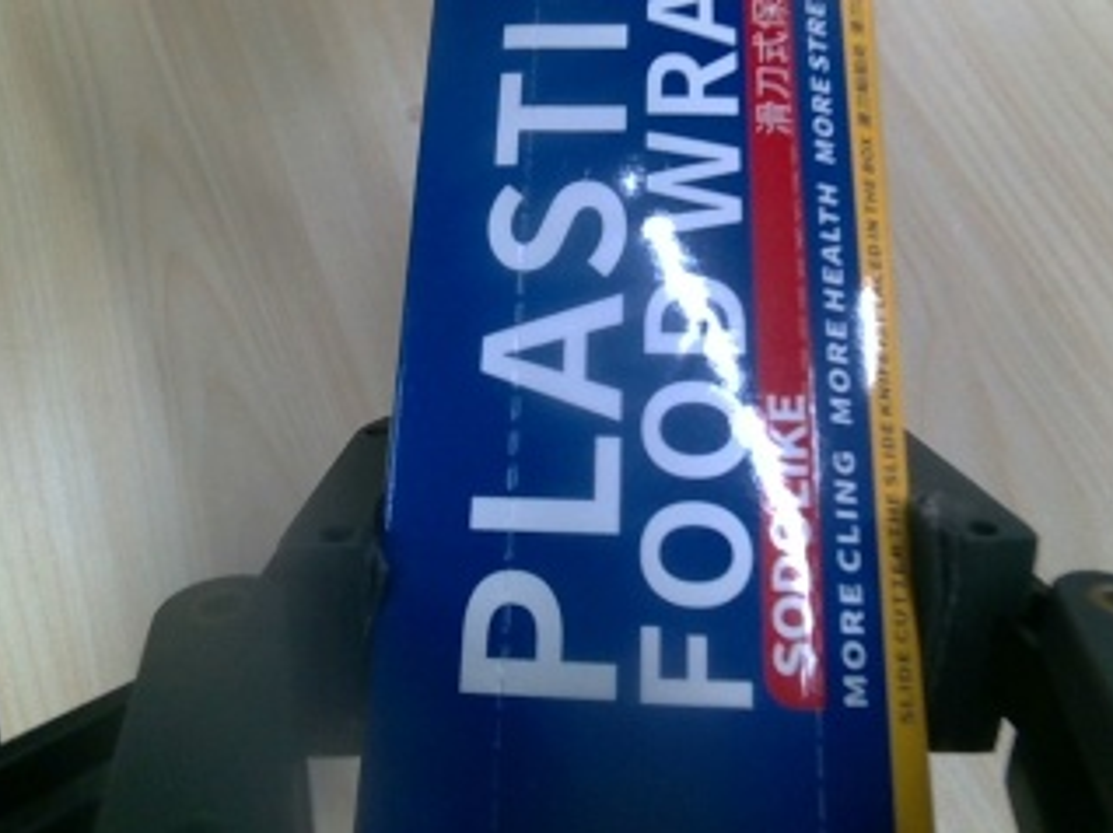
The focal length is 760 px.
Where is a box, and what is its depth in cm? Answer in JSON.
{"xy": [645, 677], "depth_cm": 6.2}
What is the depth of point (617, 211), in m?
0.07
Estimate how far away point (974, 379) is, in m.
0.20
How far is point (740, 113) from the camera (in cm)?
7.0
